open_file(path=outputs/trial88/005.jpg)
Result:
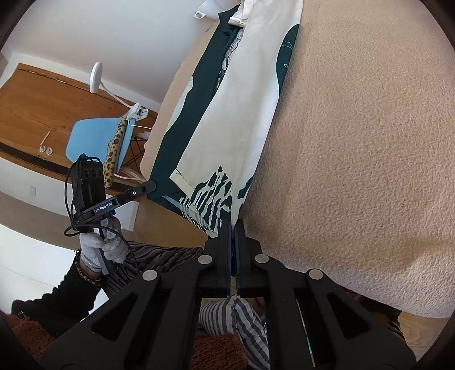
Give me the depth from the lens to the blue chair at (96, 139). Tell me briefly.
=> 0.831m from the camera.
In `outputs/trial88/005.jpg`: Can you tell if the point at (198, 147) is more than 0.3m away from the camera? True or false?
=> false
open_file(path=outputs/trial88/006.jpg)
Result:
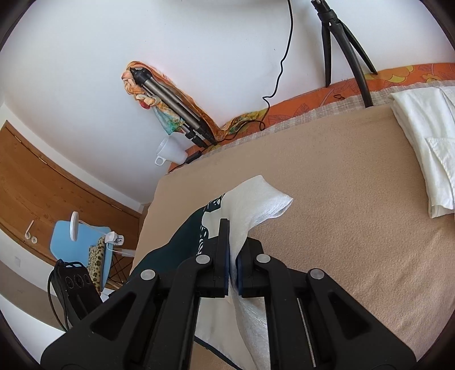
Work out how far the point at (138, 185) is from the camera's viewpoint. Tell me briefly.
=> 1.196m or so.
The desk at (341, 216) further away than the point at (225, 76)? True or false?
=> false
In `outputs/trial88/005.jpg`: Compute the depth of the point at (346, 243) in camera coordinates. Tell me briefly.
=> 0.077m or so.
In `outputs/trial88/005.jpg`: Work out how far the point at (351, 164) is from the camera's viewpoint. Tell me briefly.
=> I'd say 0.086m.
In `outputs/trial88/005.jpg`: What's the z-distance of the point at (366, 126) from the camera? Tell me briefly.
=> It's roughly 0.080m from the lens.
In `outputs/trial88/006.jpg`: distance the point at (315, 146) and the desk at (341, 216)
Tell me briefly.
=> It comes to 0.132m.
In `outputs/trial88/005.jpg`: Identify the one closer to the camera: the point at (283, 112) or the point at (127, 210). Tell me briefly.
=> The point at (283, 112), by the look of it.
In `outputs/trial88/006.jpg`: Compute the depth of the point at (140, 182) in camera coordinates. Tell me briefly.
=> Roughly 1.132m.
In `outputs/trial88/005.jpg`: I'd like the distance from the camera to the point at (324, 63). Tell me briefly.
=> Around 0.109m.
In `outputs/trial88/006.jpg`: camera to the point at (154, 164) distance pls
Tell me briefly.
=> Around 0.844m.
